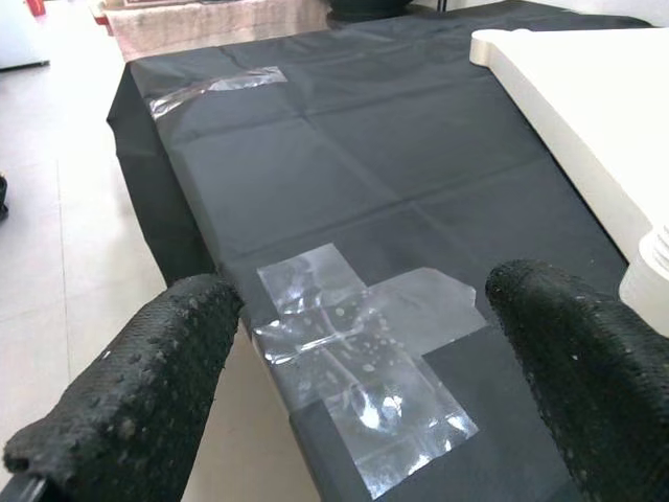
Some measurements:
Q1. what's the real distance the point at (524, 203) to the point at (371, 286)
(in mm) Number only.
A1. 147

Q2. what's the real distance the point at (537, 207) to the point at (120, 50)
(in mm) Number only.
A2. 1069

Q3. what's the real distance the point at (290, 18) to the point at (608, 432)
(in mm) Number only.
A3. 1298

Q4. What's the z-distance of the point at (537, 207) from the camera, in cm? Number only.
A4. 31.5

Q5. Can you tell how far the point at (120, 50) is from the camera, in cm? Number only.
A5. 101.9

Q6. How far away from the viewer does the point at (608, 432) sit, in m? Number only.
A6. 0.066

